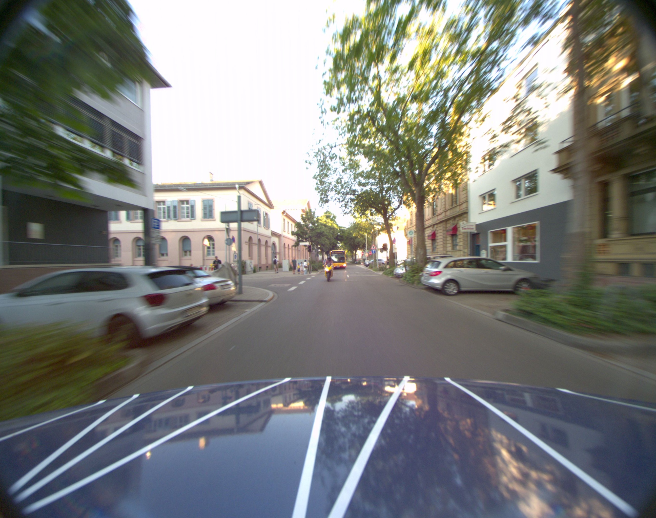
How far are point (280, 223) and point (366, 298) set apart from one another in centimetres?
3046

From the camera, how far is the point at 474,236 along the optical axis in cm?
1834

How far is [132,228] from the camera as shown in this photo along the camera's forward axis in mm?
23265

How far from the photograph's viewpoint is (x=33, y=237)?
354 inches

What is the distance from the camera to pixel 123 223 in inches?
917

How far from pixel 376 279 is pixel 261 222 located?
1635 cm

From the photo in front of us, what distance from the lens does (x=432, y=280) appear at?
9419 millimetres

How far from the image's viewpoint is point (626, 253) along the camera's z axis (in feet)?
27.3

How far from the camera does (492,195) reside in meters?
16.7

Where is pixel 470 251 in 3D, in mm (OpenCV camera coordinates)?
(11394, -839, 18552)

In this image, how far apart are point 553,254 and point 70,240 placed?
74.0 ft

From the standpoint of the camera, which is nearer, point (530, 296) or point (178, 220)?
point (530, 296)

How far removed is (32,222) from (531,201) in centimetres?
2299

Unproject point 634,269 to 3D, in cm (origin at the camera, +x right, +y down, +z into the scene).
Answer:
(1054, 26, 797)

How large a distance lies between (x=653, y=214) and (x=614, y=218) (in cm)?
89

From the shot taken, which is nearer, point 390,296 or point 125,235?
point 390,296

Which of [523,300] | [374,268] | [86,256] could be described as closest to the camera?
[523,300]

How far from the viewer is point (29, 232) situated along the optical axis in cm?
895

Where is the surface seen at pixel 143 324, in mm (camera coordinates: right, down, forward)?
(-3111, 1046, 3861)

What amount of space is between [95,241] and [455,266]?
16.6m

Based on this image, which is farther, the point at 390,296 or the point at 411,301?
the point at 390,296

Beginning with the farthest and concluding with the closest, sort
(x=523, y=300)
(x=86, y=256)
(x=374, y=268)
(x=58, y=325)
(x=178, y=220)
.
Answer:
(x=374, y=268)
(x=178, y=220)
(x=86, y=256)
(x=523, y=300)
(x=58, y=325)

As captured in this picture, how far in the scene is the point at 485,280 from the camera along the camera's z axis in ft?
29.3
